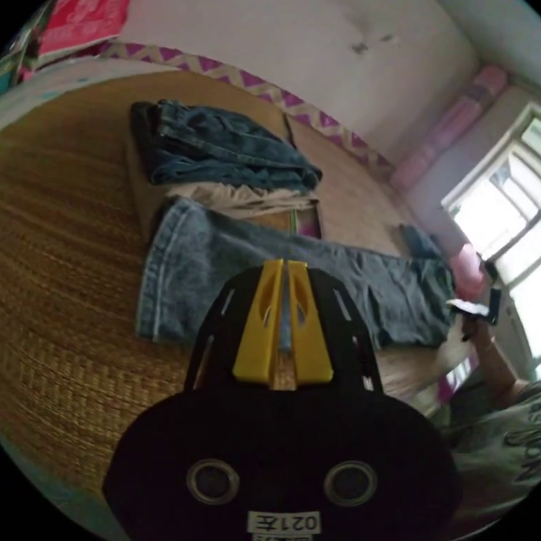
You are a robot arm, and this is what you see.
more distant of the point at (347, 160) / the point at (221, 342):
The point at (347, 160).
measured distance the point at (234, 159) to the washed grey jeans at (388, 295):
50.7cm.
the washed grey jeans at (388, 295) distance to camera:
48.2cm.
the point at (176, 233) distance to camera:
23.5cm.
the point at (179, 115) z distance from camera:
27.7cm.
estimated depth of the point at (401, 131):
153.3cm.
